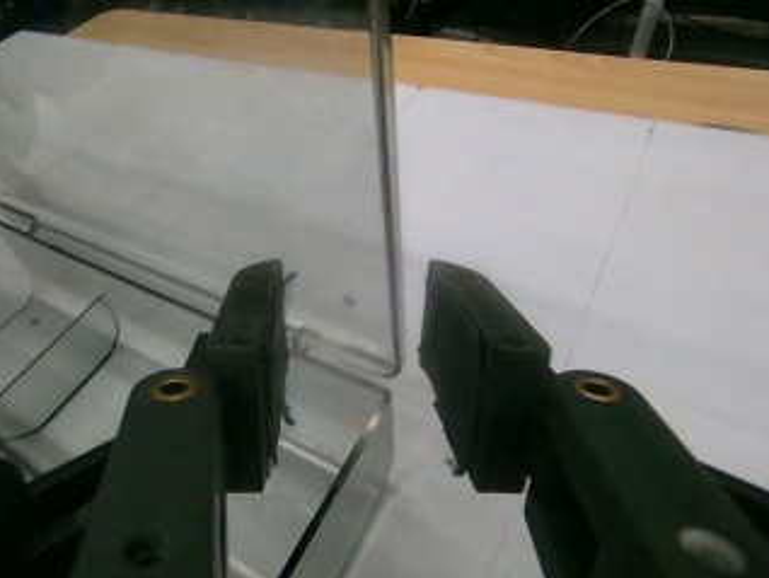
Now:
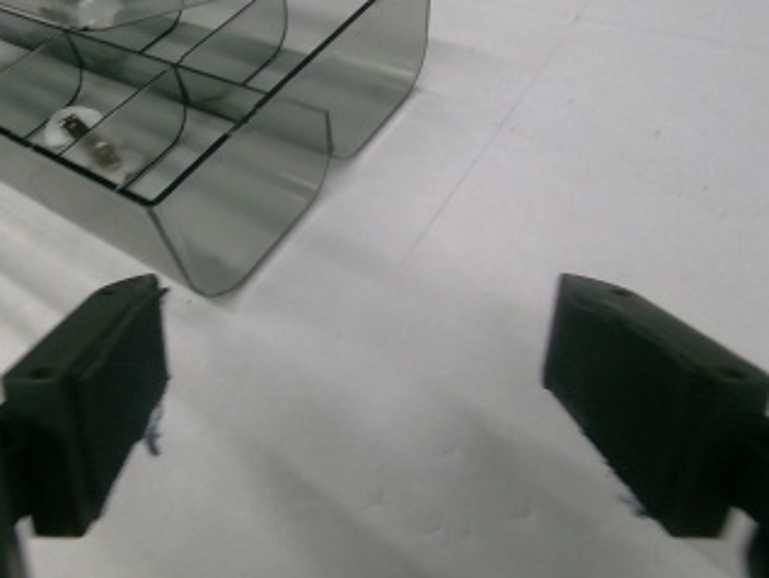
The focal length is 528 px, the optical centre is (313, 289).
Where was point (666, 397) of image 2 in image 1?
on the gripper
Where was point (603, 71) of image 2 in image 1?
hidden
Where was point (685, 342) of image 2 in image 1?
on the gripper
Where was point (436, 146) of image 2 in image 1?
out of view
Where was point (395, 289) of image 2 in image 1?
out of view
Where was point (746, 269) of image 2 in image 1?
out of view
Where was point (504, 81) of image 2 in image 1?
hidden
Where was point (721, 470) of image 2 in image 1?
on the gripper
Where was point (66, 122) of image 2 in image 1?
out of view
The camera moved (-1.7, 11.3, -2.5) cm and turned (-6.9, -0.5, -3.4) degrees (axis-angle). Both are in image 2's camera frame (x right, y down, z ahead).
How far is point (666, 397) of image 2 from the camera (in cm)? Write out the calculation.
In image 1: it moves with the camera, so can't triangulate
Depth ≈ 6.6 cm
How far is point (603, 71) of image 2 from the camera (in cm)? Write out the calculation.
In image 1: hidden, so can't triangulate
Depth ≈ 18.0 cm
